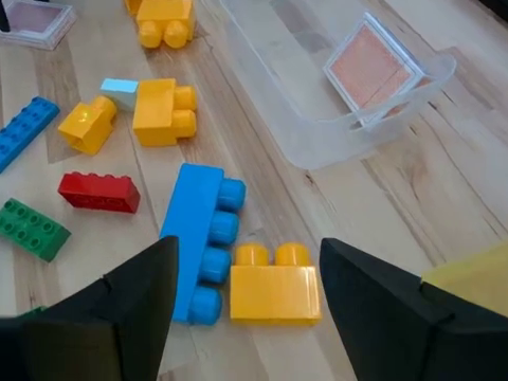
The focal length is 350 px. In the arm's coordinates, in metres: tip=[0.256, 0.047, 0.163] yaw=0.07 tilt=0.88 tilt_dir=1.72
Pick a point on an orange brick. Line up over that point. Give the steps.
Orange brick: at (274, 293)
Going straight down, the gripper lands at: (254, 330)
Offset right in the image ≈ 0.016 m
Offset up in the image ≈ 0.021 m
Image right, in the arm's axes = (cos(yaw), sin(yaw)) = (cos(0.07), sin(0.07)) = (0.998, 0.070)
Image up, in the arm's axes = (-sin(yaw), cos(yaw)) = (-0.070, 0.998)
Move = offset right × image right + offset up × image up = 0.016 × (0.998, 0.070) + 0.021 × (-0.070, 0.998) = (0.014, 0.022) m
Goal = tip + move = (0.256, 0.047) + (0.014, 0.022) = (0.270, 0.069) m
Distance to move = √(0.014² + 0.022²) = 0.026 m
Already lined up (within 0.02 m)? 0.026 ≥ 0.02, so no
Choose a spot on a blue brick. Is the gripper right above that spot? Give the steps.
Blue brick: at (201, 238)
Going straight down, the gripper lands at: (254, 330)
Offset right in the image ≈ -0.039 m
Offset up in the image ≈ 0.065 m
Image right, in the arm's axes = (cos(yaw), sin(yaw)) = (cos(0.07), sin(0.07)) = (0.998, 0.070)
Image up, in the arm's axes = (-sin(yaw), cos(yaw)) = (-0.070, 0.998)
Move = offset right × image right + offset up × image up = -0.039 × (0.998, 0.070) + 0.065 × (-0.070, 0.998) = (-0.043, 0.062) m
Goal = tip + move = (0.256, 0.047) + (-0.043, 0.062) = (0.213, 0.109) m
Distance to move = √((-0.043)² + 0.062²) = 0.075 m
Lined up (within 0.02 m)? 0.075 ≥ 0.02, so no
